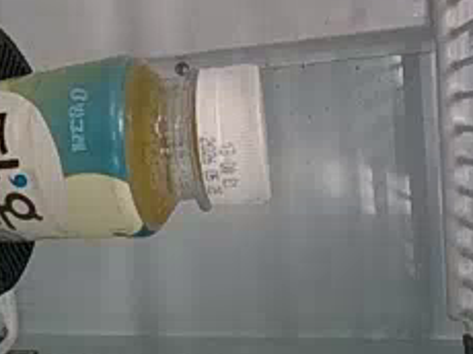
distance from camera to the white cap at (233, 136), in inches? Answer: Approx. 4.4 inches.
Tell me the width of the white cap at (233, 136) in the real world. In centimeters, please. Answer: Approx. 1.6 centimeters.
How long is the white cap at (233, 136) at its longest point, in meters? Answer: Approx. 0.036 meters.
